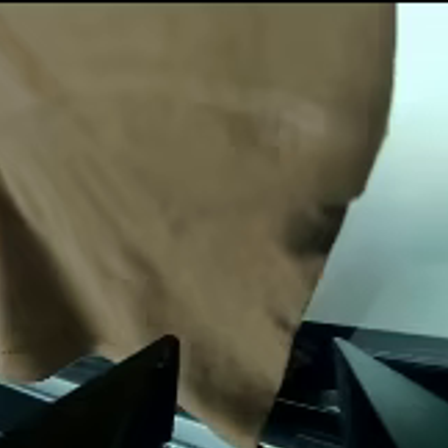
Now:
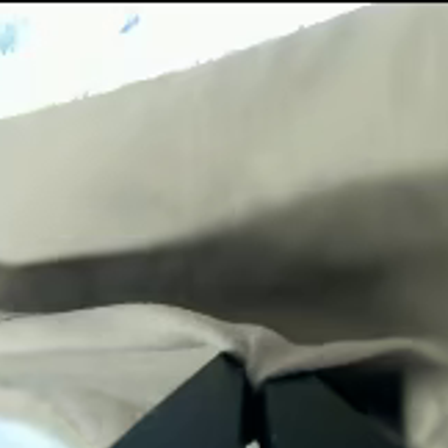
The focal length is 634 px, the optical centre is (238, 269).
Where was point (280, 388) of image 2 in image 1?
on the gripper
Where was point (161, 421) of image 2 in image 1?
on the gripper
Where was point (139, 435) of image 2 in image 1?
on the gripper
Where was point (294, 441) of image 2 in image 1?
on the gripper
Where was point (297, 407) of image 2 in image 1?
on the gripper
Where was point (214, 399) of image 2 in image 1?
on the gripper
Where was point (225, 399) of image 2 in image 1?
on the gripper
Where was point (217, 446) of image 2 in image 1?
on the gripper
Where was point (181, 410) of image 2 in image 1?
on the gripper
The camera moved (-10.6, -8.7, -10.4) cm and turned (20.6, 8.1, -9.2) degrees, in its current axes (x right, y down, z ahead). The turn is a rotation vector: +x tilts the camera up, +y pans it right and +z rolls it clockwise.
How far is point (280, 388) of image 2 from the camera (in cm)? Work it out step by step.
Match in image 1: it moves with the camera, so can't triangulate
Depth ≈ 13.0 cm
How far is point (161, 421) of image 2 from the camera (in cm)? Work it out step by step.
Match in image 1: it moves with the camera, so can't triangulate
Depth ≈ 11.4 cm
